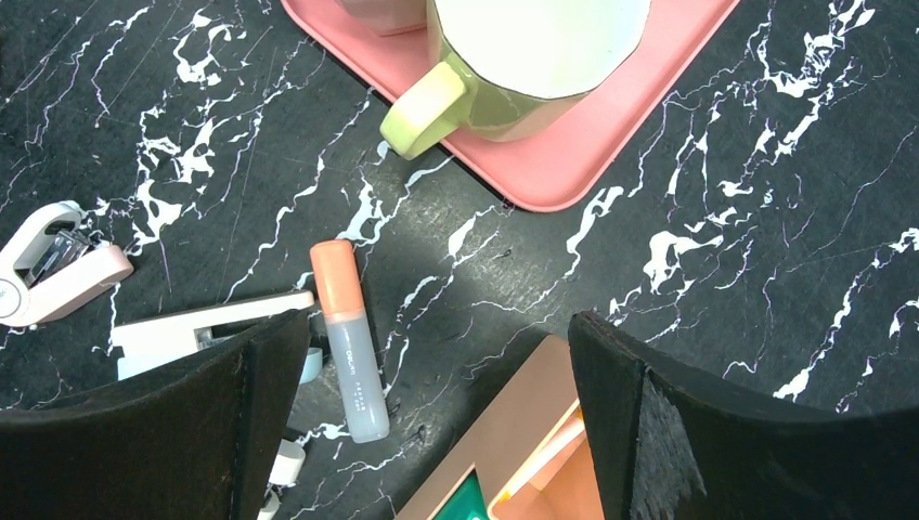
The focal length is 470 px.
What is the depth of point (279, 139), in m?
0.274
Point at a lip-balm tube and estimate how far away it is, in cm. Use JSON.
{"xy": [329, 254], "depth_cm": 26.1}
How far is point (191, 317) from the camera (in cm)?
24.7
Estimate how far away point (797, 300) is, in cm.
30.6
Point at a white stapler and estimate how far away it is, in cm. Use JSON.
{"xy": [59, 271], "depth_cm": 24.8}
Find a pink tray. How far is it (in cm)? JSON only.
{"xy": [544, 168], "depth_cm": 28.4}
